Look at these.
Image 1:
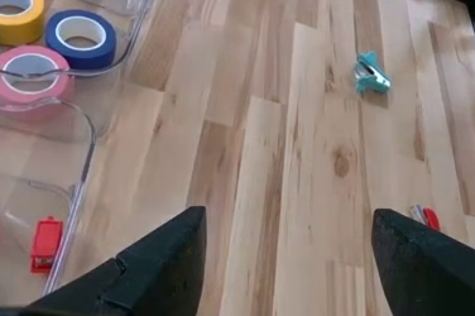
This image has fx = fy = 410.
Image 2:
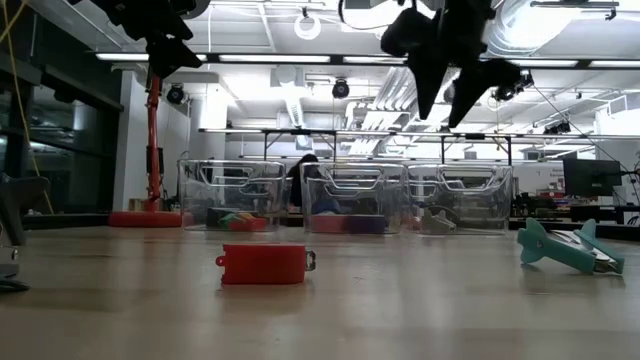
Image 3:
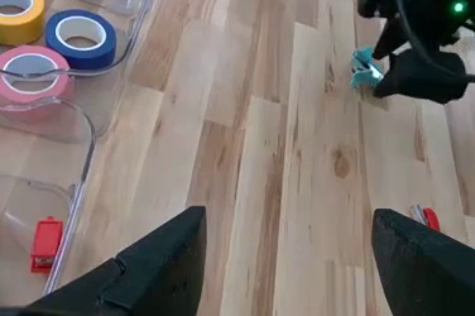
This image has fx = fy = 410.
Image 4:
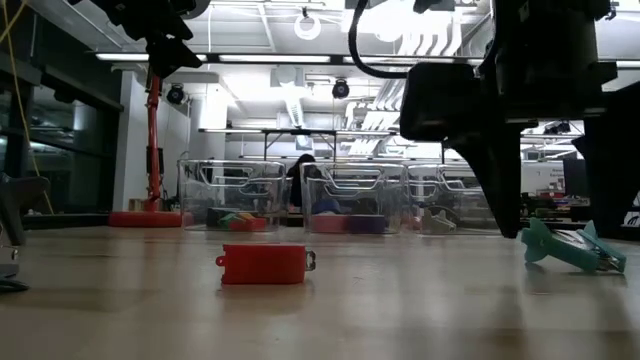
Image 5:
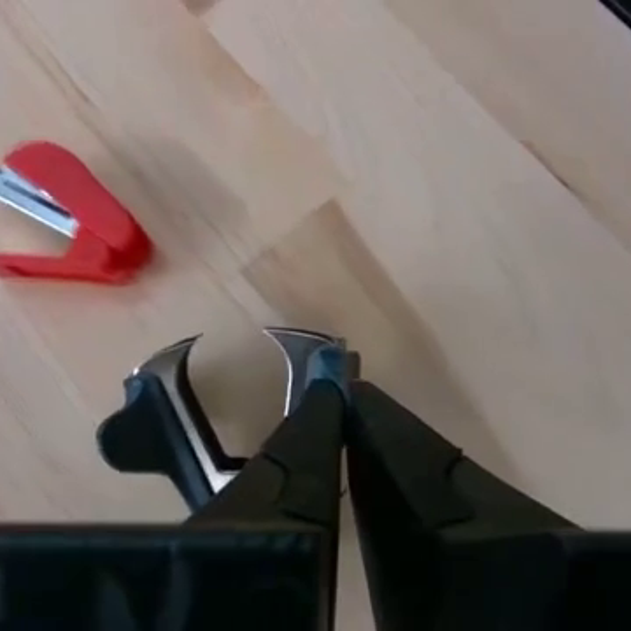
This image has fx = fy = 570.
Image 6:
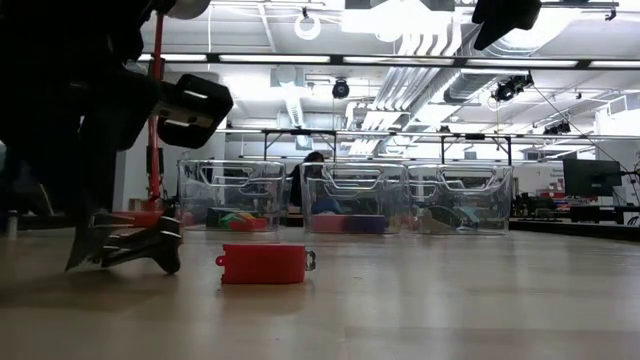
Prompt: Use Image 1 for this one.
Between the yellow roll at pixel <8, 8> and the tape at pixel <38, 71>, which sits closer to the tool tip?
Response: tape

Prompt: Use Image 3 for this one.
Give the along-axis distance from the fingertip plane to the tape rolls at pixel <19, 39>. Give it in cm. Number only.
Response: 29.1

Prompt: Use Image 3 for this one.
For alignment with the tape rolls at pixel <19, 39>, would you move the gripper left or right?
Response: left

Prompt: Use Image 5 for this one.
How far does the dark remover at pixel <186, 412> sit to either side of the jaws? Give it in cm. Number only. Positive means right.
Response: -3.3

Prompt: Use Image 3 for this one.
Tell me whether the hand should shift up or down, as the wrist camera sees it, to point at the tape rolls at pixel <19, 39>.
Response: up

